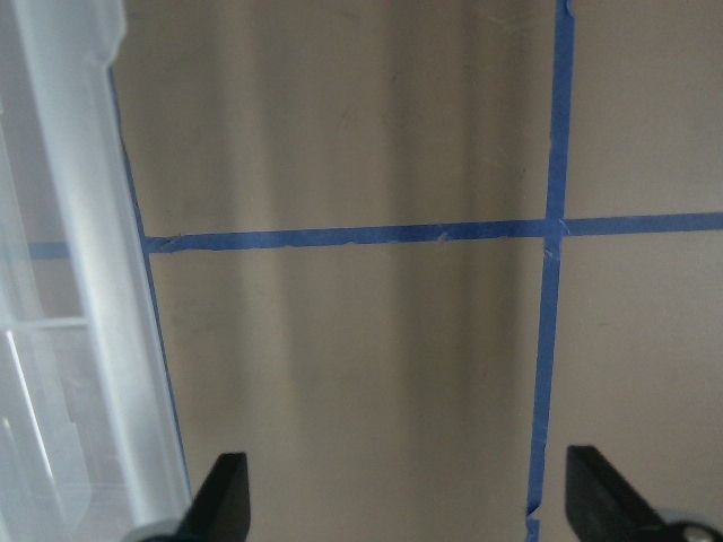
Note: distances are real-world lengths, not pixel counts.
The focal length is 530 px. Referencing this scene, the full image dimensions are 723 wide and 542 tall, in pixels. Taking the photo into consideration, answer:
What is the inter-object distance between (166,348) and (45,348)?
0.07m

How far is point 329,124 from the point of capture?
27.8cm

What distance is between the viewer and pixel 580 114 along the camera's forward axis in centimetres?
27.4

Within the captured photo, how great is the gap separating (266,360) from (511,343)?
0.15 m

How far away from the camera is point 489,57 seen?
0.27 m

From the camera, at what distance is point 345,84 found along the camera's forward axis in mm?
272

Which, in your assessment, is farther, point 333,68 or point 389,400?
point 389,400

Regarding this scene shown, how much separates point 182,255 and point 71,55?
0.12 m

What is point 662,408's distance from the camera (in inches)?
12.91

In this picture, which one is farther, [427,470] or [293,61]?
[427,470]

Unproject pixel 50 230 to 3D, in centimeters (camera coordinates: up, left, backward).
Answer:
(2.3, 17.9, -29.9)

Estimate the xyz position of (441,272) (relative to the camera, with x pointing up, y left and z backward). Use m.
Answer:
(-0.001, -0.045, -0.303)

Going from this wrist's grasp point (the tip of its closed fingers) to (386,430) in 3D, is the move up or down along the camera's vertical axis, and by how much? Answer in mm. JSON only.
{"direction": "down", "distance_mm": 45}

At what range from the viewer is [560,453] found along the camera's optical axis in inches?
13.39

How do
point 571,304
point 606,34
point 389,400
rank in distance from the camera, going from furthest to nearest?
point 389,400 → point 571,304 → point 606,34

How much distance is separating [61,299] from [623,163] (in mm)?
329

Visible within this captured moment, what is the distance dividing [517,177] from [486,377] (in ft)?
0.40

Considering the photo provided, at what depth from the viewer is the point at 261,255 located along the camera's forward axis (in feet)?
0.99

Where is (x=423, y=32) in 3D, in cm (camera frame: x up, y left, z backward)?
(12.0, -3.0, -26.3)

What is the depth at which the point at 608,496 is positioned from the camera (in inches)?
4.64

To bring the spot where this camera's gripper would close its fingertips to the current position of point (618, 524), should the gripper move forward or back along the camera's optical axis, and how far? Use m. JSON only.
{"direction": "back", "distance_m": 0.047}

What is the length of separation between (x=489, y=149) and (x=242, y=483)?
0.693 feet

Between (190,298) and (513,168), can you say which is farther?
(190,298)

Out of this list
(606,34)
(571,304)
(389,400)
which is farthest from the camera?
(389,400)

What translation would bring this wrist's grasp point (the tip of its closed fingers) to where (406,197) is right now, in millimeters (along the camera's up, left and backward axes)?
(99, -12, -130)

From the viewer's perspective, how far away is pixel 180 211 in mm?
295

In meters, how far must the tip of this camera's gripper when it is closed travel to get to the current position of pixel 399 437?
0.19
